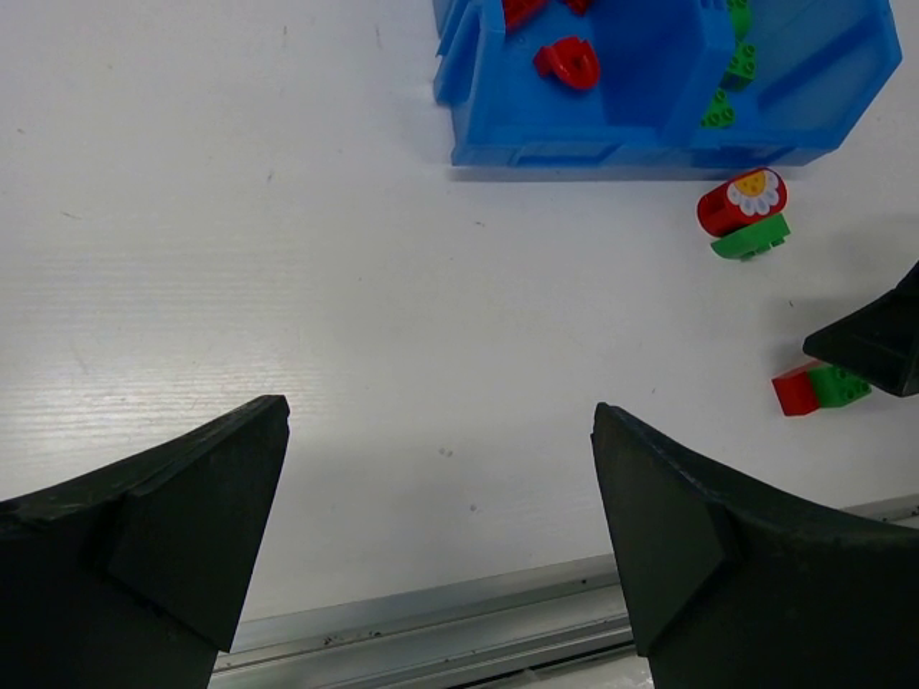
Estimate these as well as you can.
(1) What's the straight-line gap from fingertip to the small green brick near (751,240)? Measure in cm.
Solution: 37.3
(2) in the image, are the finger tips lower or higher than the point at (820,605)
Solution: higher
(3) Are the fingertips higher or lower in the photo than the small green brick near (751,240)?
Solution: lower
